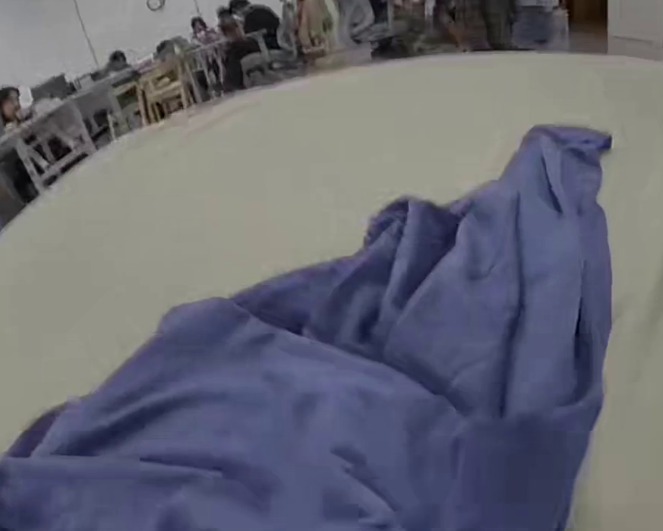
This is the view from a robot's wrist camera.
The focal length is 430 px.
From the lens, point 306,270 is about 324 mm away.
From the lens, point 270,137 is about 762 mm away.
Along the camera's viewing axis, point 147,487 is 213 mm out.
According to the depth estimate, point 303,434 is 212 mm from the camera.
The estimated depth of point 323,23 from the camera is 5237 mm.
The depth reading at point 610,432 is 166 mm.
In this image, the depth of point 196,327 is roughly 326 mm.
